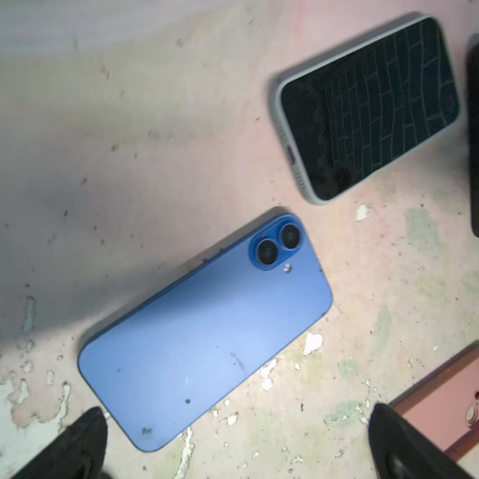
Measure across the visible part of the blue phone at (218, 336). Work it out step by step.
Physical span ≈ 7.2 cm
Edges: (178, 281), (248, 376)
Apparent span = √((248 − 178)² + (376 − 281)²) = 118 px
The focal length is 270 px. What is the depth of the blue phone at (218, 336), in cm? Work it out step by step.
Distance from the camera = focal length × physical span ÷ apparent span = 270 × 7.2 ÷ 118 = 16.5 cm
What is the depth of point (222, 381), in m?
0.16
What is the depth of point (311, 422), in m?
0.20
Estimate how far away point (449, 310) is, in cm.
23.6
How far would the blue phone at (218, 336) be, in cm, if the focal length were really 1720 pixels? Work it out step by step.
Distance from the camera = focal length × physical span ÷ apparent span = 1720 × 7.2 ÷ 118 = 104.9 cm
